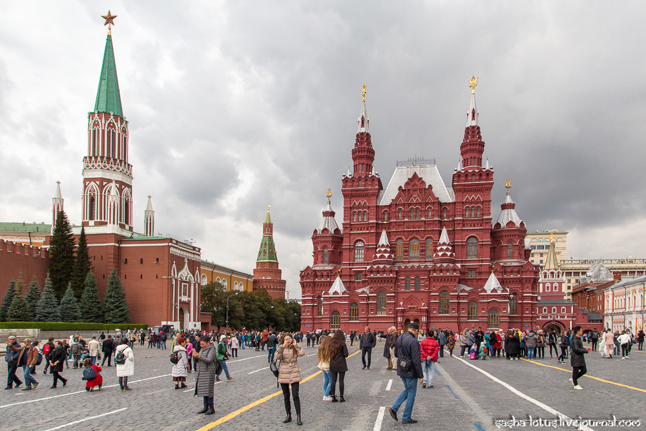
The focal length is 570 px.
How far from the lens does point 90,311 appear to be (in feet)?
191

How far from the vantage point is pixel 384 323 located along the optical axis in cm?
7025

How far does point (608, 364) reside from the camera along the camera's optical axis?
83.5 feet

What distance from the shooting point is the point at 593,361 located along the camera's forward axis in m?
27.7

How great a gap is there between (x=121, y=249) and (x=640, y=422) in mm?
63951

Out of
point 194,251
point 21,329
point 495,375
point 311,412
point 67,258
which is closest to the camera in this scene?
point 311,412

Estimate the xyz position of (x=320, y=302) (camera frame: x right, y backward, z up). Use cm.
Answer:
(-30, -7625, -1163)

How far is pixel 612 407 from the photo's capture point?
40.4 feet

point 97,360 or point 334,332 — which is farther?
point 97,360

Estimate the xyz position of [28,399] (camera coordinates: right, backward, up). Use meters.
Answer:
(-7.75, -15.02, -4.84)

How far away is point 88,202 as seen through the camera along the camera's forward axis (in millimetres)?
69188

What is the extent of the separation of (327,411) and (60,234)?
57.2 metres

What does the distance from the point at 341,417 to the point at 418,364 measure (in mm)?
2103

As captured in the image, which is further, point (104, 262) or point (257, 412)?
point (104, 262)

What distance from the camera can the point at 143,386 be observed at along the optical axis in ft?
58.6

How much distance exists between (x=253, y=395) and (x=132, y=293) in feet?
179

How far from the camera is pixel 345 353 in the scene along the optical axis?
46.2 ft

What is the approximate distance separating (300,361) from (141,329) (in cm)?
3154

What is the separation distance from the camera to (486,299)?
6869cm

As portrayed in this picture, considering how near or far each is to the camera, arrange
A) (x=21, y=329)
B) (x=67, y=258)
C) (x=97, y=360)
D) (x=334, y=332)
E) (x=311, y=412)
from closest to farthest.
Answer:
(x=311, y=412), (x=334, y=332), (x=97, y=360), (x=21, y=329), (x=67, y=258)

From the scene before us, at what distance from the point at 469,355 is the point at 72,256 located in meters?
46.3

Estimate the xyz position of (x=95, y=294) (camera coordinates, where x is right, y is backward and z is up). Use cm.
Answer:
(-2351, -5922, -816)

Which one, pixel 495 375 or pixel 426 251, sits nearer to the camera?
pixel 495 375
